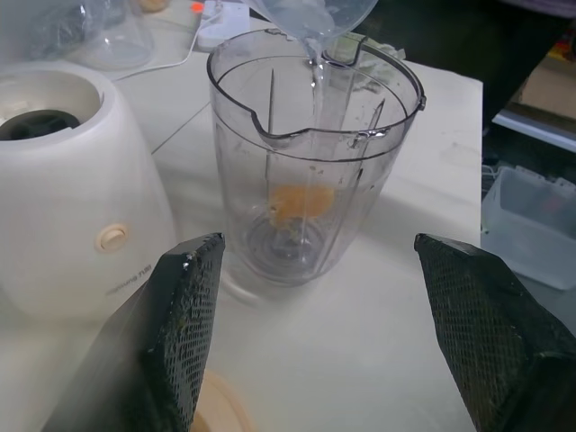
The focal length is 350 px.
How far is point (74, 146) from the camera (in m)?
0.201
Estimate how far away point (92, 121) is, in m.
0.212
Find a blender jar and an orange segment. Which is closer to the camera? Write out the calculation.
Blender jar: pixel (307, 161), depth ≈ 18.3 cm
Orange segment: pixel (291, 202), depth ≈ 21.4 cm
Comparison: 18.3 < 21.4
Answer: blender jar
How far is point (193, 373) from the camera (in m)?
0.071
